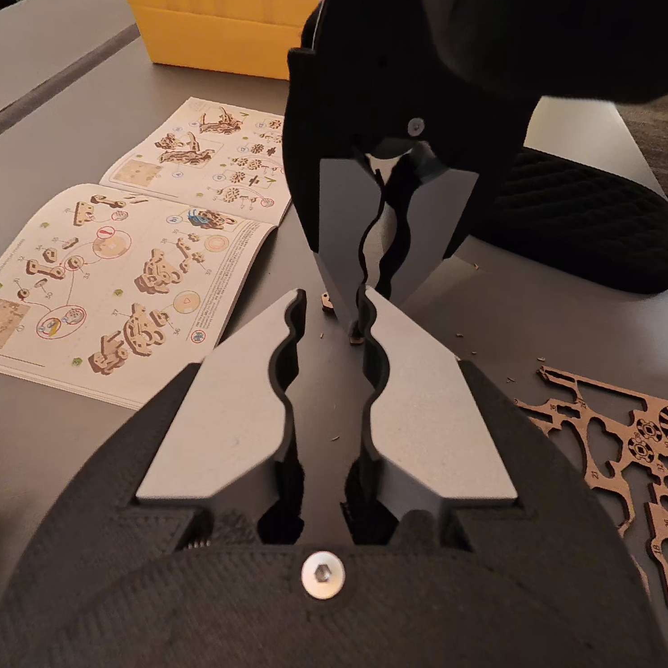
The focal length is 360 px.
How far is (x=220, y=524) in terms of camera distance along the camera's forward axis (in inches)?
2.37

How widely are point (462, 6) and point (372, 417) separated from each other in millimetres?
70

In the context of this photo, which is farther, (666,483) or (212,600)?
(666,483)

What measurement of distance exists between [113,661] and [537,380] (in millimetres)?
221

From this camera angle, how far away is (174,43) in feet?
1.202

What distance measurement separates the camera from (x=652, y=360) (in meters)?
0.225

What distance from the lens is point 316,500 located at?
6.53 inches

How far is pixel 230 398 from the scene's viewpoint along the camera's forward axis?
85 millimetres

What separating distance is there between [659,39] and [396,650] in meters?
0.082

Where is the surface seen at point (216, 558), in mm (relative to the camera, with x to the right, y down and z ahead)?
(-17, 32, 53)

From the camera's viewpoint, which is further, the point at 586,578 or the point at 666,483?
the point at 666,483

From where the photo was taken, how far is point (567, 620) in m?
0.047

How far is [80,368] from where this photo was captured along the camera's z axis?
7.40 inches

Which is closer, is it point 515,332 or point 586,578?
point 586,578

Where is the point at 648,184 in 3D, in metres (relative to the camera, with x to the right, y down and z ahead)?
(0.297, -0.142, 0.336)

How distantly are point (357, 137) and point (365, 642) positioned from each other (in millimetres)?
142

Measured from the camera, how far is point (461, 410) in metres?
0.081

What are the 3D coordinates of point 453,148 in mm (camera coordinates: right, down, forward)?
(45, -71, 135)

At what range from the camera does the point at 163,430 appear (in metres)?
0.077

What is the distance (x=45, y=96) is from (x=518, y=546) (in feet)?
1.573

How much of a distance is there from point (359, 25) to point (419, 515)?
0.130m
